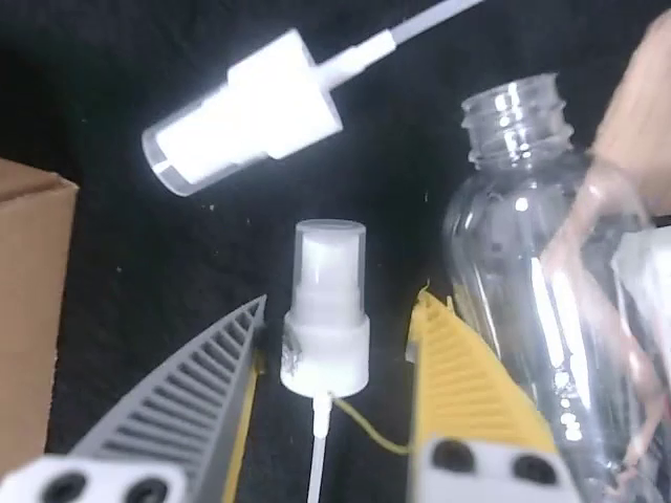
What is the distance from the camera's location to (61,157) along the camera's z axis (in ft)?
0.46

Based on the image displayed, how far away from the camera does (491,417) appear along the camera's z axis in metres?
0.09

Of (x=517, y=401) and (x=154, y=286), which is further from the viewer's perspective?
(x=154, y=286)

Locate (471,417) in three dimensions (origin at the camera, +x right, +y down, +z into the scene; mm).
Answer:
(28, 33, 89)

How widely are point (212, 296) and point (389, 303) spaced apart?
0.05 m

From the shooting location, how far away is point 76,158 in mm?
140

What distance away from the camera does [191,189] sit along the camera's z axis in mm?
124

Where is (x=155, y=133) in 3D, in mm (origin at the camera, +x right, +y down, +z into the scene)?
(-41, -27, 117)

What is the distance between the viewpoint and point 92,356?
6.03 inches

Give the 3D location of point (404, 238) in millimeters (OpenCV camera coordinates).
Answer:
(24, -1, 139)

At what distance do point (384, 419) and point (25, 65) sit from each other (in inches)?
5.91

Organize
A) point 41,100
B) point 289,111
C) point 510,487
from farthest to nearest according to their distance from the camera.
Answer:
point 41,100 > point 289,111 > point 510,487

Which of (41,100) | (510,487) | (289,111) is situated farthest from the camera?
(41,100)

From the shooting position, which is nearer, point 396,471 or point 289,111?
point 289,111

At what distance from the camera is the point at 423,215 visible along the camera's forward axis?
0.14 meters

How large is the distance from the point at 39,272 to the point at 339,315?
82 millimetres

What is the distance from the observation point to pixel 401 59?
12.9 centimetres

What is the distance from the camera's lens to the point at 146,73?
0.13m

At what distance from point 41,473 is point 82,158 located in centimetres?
9.5

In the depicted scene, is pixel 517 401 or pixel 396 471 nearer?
pixel 517 401

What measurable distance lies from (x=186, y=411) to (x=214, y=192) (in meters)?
0.07

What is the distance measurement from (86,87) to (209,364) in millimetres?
88

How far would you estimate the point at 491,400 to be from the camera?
0.09 metres
